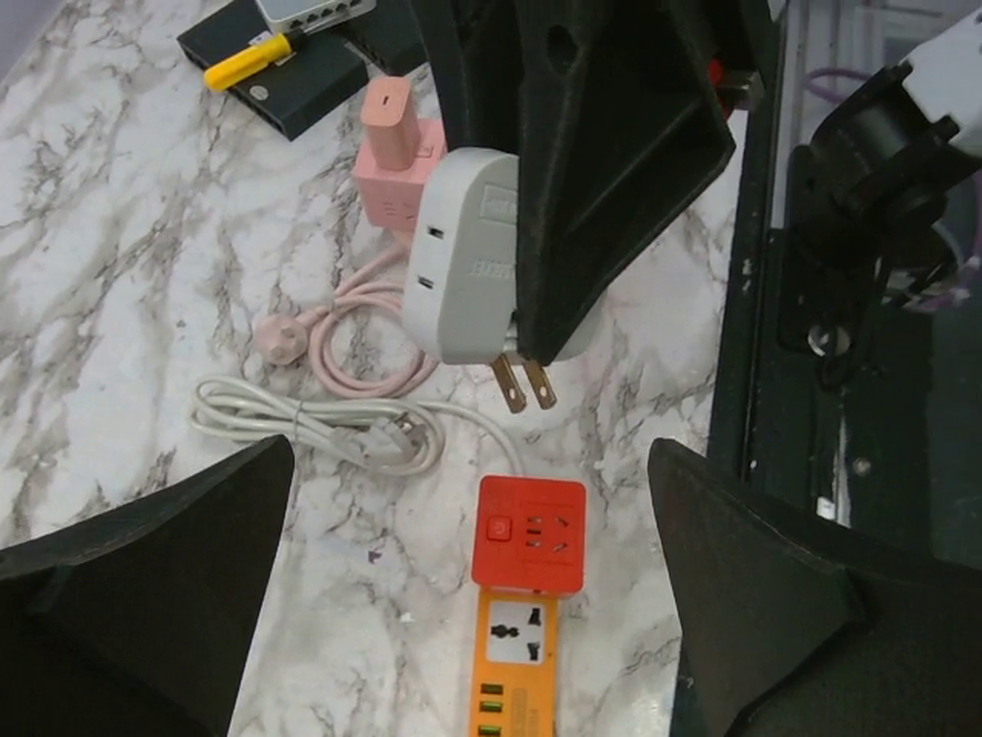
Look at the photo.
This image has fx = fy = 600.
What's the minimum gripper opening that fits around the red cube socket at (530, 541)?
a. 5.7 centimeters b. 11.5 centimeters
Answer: a.
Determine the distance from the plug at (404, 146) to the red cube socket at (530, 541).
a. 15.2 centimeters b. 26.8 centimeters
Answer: b.
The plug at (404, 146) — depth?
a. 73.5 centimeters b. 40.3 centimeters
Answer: b.
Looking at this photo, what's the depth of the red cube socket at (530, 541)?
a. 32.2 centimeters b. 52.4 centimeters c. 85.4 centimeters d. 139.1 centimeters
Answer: a.
